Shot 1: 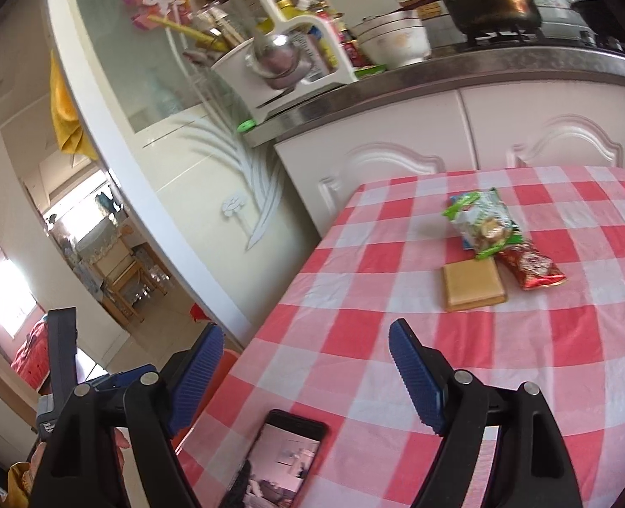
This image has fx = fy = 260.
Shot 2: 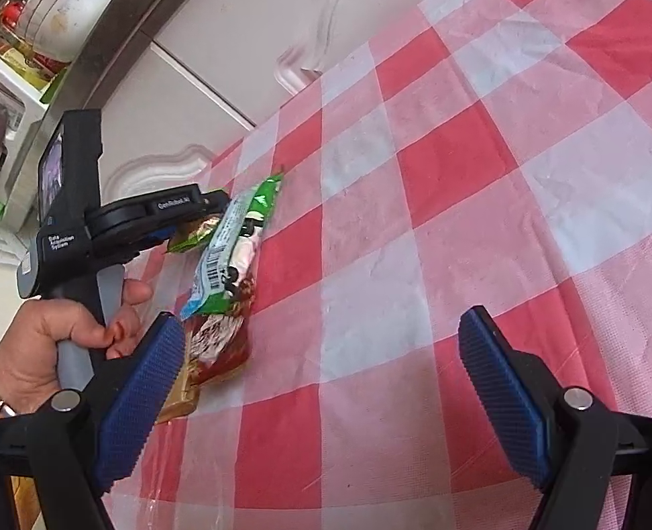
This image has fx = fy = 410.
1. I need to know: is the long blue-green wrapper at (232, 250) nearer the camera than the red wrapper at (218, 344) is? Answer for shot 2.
No.
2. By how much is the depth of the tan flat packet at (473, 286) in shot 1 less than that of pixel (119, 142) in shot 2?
22.7 cm.
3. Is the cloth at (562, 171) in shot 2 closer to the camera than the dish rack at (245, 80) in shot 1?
Yes.
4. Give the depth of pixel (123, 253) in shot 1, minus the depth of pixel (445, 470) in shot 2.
171.8 cm.
